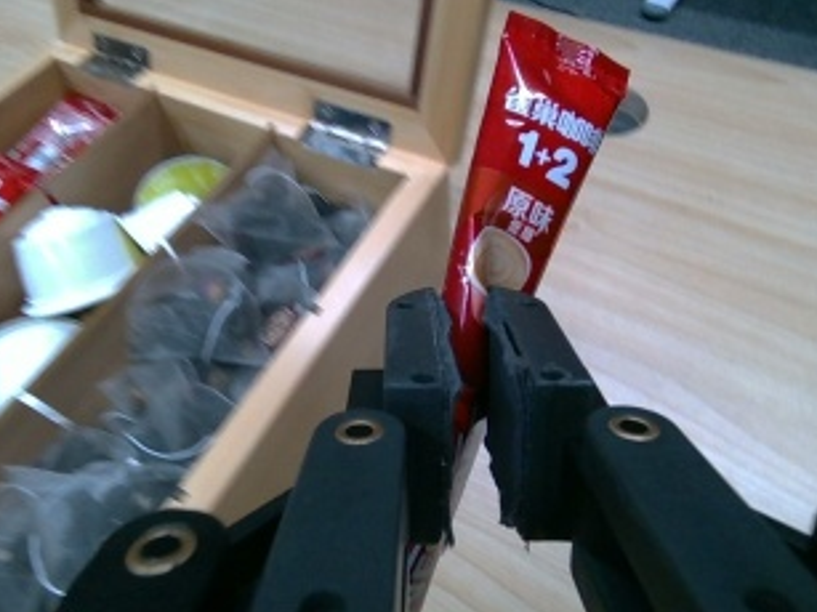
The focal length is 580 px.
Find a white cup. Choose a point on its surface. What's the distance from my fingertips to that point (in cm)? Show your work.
Where the fingertips would meet: pixel (460, 329), depth ≈ 11.2 cm
White cup: pixel (75, 251), depth ≈ 22.2 cm
Ahead = object depth - fingertip depth = 22.2 - 11.2 = 11.0 cm
Right of the fingertips ≈ -14.0 cm
Down from the fingertips ≈ -2.3 cm
Distance = √(ahead² + right² + down²) = √(11.0² + (-14.0)² + (-2.3)²) = 18.0 cm
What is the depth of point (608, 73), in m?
0.090
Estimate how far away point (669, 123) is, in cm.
33.8
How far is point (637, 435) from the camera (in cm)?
6.9
